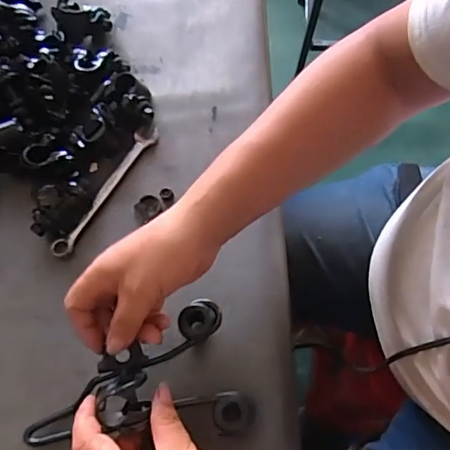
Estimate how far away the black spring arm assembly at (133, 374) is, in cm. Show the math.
Edges: (24, 442), (219, 308)
Physical size across the line of sight ≈ 20.5 cm
Apparent size = sqrt((219 - 24)^2 + (442 - 308)^2) = 237 px
Focal length ≈ 490 px
Distance from the camera = focal length * physical size / apparent size = 490 * 20.5 / 237 = 42.4 cm
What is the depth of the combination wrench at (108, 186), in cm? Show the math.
Edges: (157, 127), (54, 256)
Physical size across the line of sight ≈ 17.2 cm
Apparent size = sqrt((157 - 54)^2 + (256 - 127)^2) = 165 px
Distance from the camera = focal length * physical size / apparent size = 490 * 17.2 / 165 = 51.1 cm
